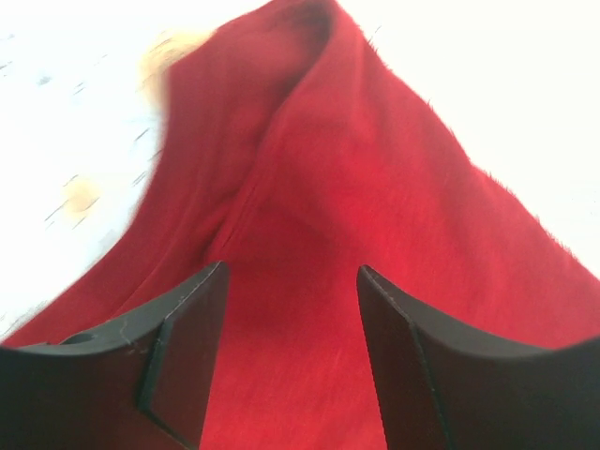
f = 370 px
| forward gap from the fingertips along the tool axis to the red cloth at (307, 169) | 0.039 metres. |
